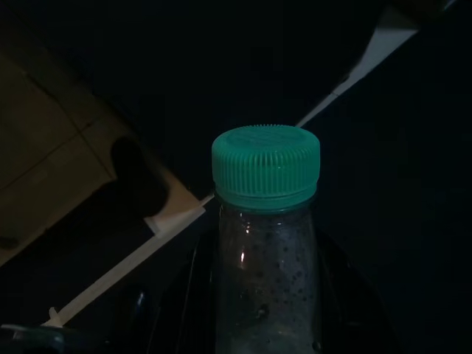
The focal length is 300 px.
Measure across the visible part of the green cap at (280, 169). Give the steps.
Actual size ≈ 2.7 cm
Edge pixels: (212, 169), (319, 169)
Size in pixels = 319 - 212 = 107 px
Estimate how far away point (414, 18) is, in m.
0.808
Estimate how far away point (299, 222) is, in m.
0.075
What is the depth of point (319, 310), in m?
0.081
